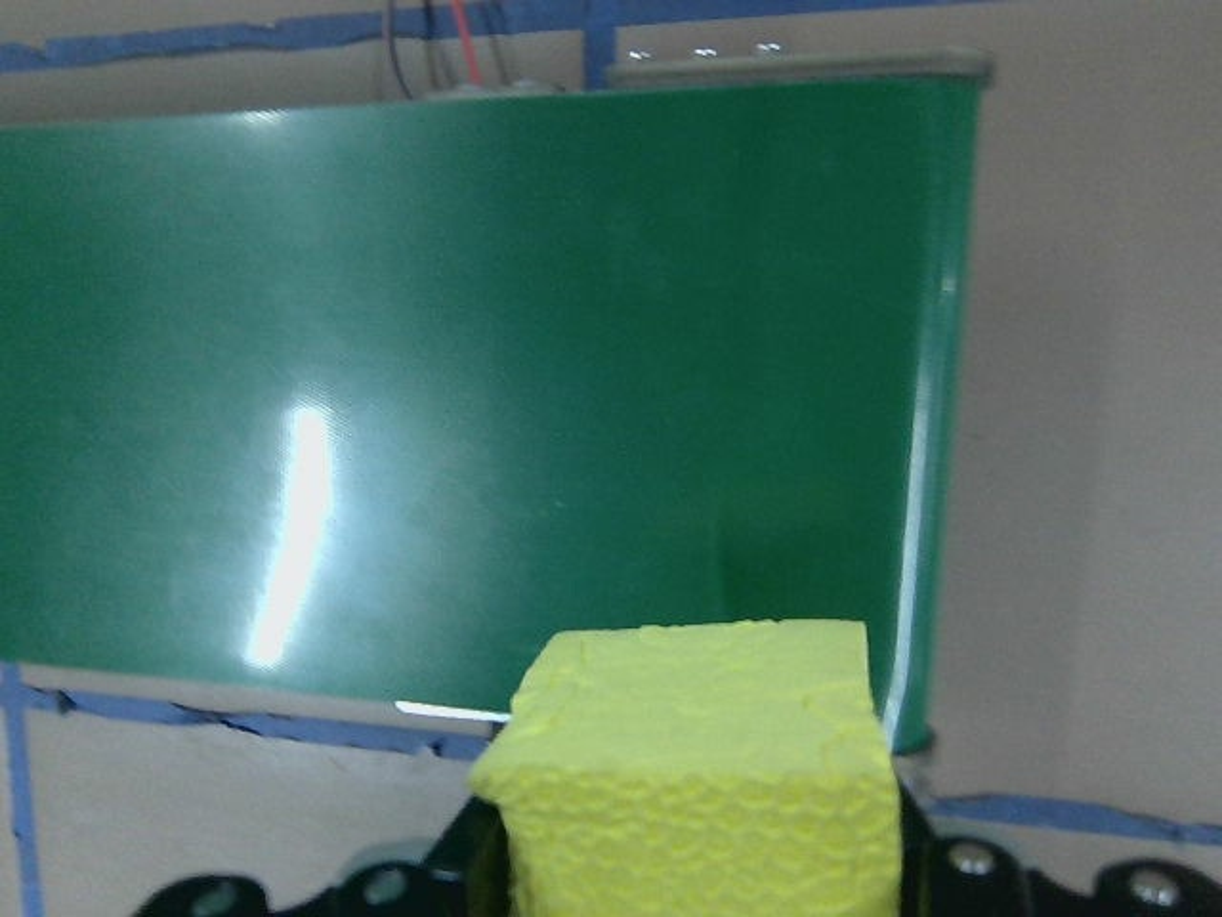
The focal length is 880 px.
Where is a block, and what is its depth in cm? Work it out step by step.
Location: (695, 765)
Edges: (472, 767), (892, 767)
Apparent span = 892 - 472 = 420 px
True span ≈ 5.9 cm
Depth = focal length × true span / apparent span = 880 × 5.9 / 420 = 12.4 cm
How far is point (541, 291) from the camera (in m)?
0.206
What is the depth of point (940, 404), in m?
0.191
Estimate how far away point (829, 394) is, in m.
0.195
